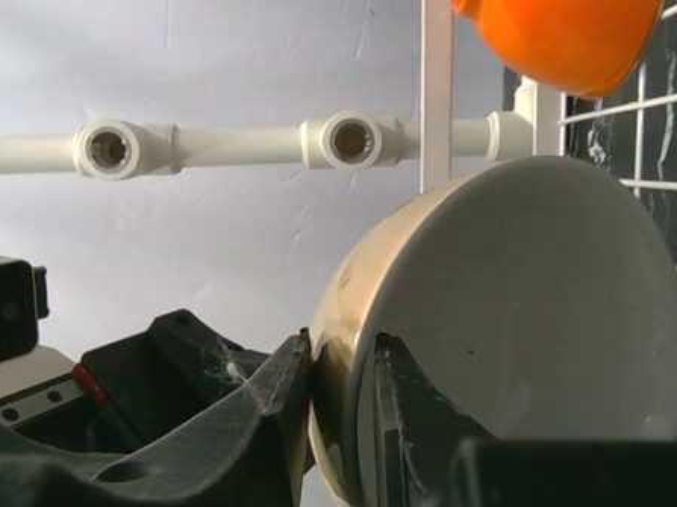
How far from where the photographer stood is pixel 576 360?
0.176 meters

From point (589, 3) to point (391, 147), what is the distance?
221mm

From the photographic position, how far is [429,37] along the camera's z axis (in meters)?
0.309

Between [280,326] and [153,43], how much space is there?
314mm

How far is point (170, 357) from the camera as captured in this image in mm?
304

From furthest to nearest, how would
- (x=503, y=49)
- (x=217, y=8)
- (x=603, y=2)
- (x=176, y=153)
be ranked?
(x=217, y=8) > (x=176, y=153) > (x=503, y=49) > (x=603, y=2)

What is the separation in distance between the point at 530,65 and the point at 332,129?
18.2 centimetres

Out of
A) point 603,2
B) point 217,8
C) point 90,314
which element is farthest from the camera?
point 90,314

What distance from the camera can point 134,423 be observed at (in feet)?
0.883

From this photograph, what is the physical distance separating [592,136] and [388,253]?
0.988 ft

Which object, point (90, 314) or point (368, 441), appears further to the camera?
point (90, 314)

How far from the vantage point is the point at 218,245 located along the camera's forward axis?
70.0 centimetres

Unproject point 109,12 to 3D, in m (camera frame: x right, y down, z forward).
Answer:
(-0.222, -0.234, 0.657)

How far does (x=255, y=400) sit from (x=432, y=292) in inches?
2.93

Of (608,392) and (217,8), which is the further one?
(217,8)

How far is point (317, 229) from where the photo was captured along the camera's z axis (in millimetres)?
692

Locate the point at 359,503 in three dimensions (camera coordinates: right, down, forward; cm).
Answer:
(0.4, 4.7, 12.3)

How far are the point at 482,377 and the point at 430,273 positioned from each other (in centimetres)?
3.5

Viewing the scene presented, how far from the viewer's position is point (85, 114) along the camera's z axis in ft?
2.224

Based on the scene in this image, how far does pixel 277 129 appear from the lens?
44.5 cm

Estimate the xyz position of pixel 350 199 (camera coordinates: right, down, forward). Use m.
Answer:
(0.014, -0.056, 0.685)

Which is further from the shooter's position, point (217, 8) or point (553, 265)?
point (217, 8)

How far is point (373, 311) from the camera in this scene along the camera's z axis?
0.410ft
